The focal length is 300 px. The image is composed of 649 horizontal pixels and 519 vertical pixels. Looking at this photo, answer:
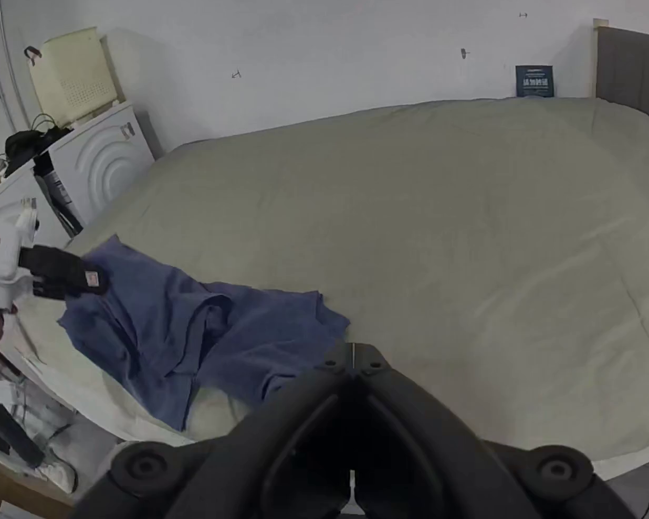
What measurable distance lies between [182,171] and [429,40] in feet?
3.51

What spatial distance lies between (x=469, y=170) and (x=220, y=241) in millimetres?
529

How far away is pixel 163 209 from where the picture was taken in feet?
2.57

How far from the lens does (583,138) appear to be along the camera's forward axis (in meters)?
0.52

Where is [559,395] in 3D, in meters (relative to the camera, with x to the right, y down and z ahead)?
(0.232, 0.151, 0.222)

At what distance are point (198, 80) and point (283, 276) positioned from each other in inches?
49.01

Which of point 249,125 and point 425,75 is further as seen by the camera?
point 249,125

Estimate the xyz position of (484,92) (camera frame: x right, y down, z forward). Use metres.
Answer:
(0.641, -0.667, 0.953)

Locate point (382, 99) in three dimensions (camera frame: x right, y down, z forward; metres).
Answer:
(0.229, -0.650, 1.082)

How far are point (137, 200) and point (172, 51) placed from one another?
795 millimetres

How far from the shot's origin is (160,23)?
3.227 feet

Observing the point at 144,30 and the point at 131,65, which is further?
the point at 131,65

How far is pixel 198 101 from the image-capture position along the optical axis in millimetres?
1248

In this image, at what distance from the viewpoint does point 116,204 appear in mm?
972

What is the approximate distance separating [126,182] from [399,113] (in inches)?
50.26

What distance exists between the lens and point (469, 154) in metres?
0.59

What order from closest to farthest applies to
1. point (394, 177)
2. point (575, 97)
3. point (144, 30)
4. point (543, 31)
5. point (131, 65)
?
point (394, 177) < point (543, 31) < point (575, 97) < point (144, 30) < point (131, 65)

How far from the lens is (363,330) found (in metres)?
0.36

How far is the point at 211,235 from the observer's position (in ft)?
1.97

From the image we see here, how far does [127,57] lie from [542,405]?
196.9 centimetres

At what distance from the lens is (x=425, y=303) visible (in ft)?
1.17

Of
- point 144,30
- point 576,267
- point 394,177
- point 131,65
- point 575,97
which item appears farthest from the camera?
point 131,65

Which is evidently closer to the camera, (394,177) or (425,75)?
(394,177)
